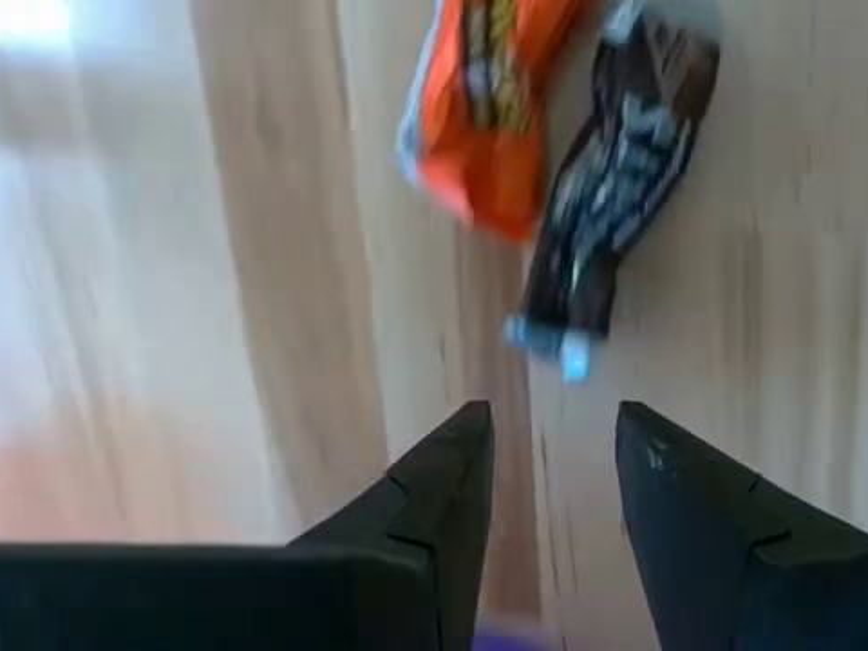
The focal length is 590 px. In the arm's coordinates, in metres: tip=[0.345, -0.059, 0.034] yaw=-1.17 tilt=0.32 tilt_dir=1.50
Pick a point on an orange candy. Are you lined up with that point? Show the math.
Orange candy: at (481, 109)
Spot straight below the gripper: (592, 376)
Offset right in the picture ≈ -0.024 m
Offset up in the picture ≈ 0.062 m
Picture right, in the arm's axes = (cos(yaw), sin(yaw)) = (cos(-1.17), sin(-1.17)) = (0.390, -0.921)
Picture up, in the arm's axes = (-sin(yaw), cos(yaw)) = (0.921, 0.390)
Move = offset right * picture right + offset up * picture up = -0.024 * (0.390, -0.921) + 0.062 * (0.921, 0.390) = (0.048, 0.046) m
Goal = tip + move = (0.345, -0.059) + (0.048, 0.046) = (0.393, -0.013) m
Distance to move = sqrt(0.048^2 + 0.046^2) = 0.066 m
Lined up (within 0.02 m)? 0.066 >= 0.02, so no
